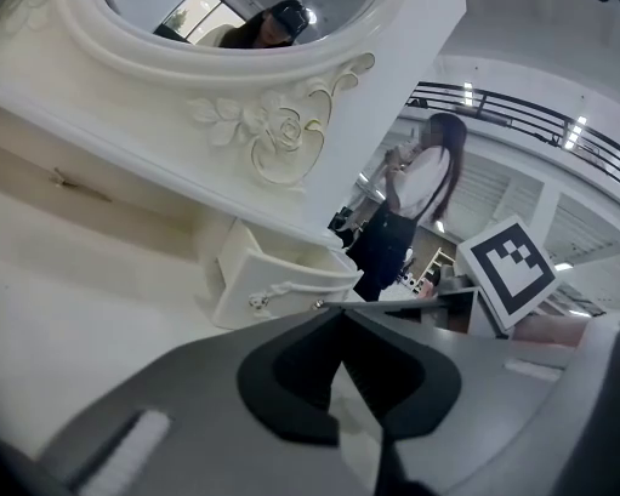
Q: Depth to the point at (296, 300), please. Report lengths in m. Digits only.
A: 0.161
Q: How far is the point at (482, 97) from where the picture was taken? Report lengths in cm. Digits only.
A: 144.6
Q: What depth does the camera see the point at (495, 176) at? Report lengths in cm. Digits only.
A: 174.4
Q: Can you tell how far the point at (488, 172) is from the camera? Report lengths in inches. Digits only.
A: 71.5
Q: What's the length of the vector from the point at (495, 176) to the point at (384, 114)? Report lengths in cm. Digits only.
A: 296.1
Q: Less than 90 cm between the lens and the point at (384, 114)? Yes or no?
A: Yes.
